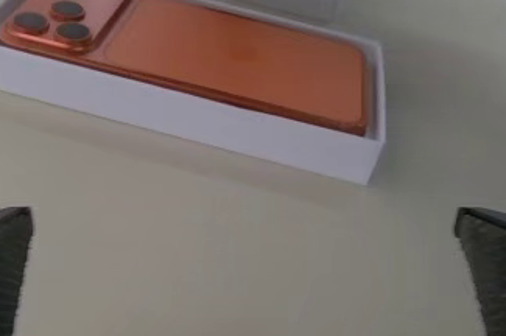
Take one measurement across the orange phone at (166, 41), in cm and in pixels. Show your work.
True size ≈ 15.8 cm
Endpoints: (21, 4), (369, 94)
Apparent size = √((369 − 21)² + (94 − 4)²) = 359 px
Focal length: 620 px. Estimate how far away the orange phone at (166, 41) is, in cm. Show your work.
Distance = focal length × true size ÷ apparent size = 620 × 15.8 ÷ 359 = 27.3 cm
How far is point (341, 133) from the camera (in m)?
0.241
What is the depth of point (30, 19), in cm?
26.0
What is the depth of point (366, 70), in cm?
28.7
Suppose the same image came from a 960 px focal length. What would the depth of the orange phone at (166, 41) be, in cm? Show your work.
Distance = focal length × true size ÷ apparent size = 960 × 15.8 ÷ 359 = 42.3 cm
